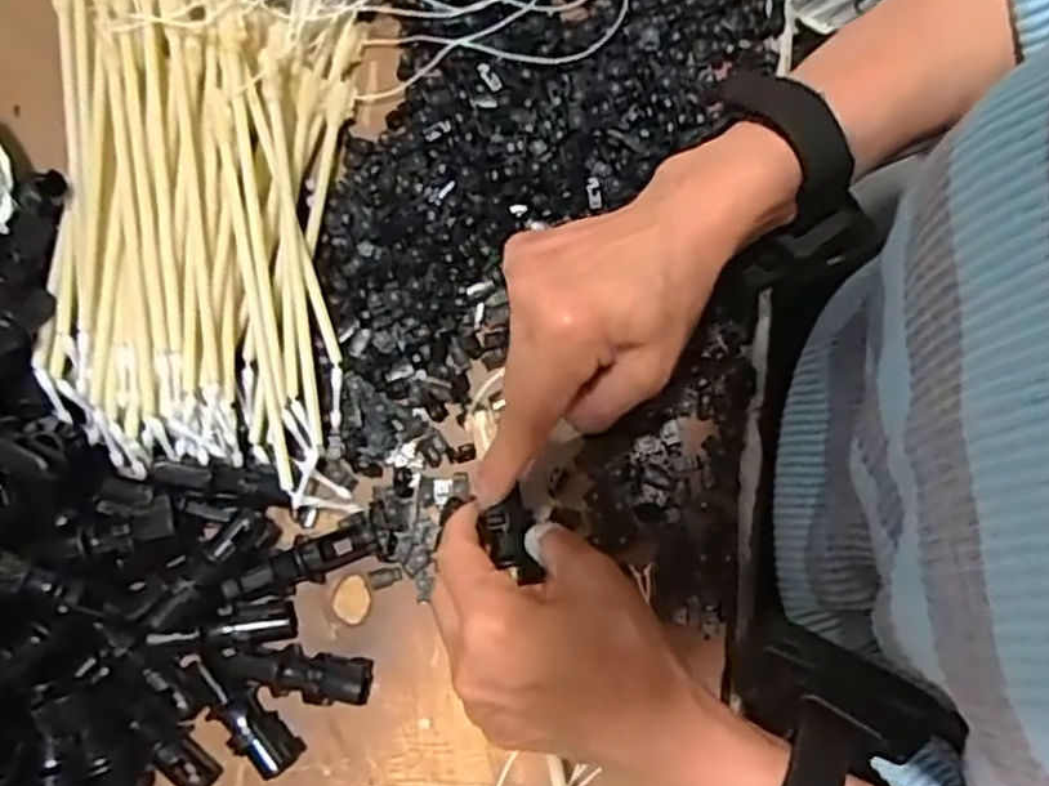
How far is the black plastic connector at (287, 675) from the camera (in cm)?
40.7
